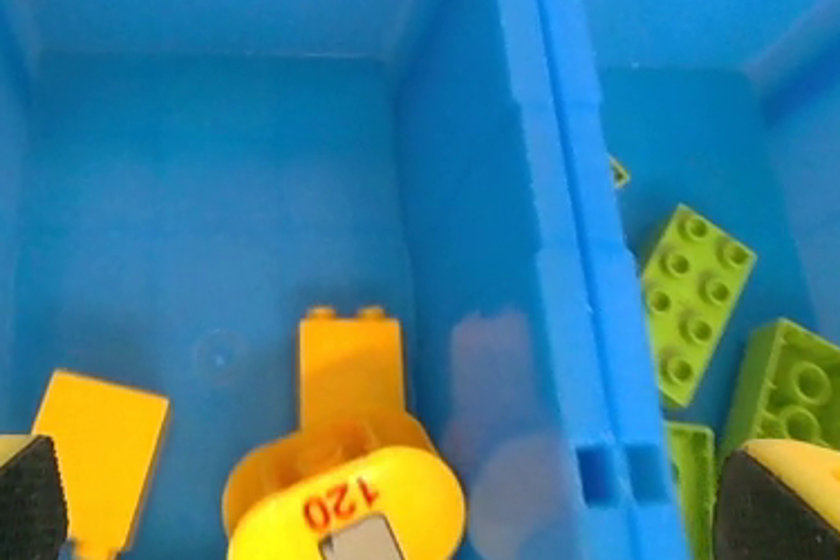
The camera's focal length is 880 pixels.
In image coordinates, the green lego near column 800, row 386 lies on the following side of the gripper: right.
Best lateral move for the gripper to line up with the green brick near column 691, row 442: right.
